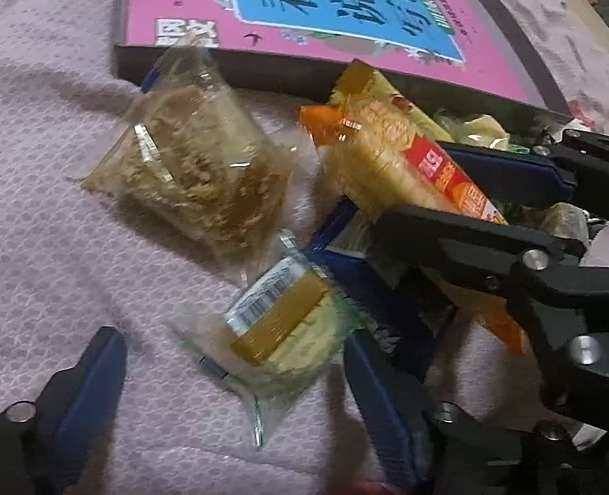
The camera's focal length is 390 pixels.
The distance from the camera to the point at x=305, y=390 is 5.0 in.
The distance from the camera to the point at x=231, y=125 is 4.5 in.
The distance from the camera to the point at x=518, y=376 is 6.2 in.
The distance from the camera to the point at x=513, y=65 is 10.6 in.
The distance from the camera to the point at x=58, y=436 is 2.4 in.
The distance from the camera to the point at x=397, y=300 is 5.2 in.
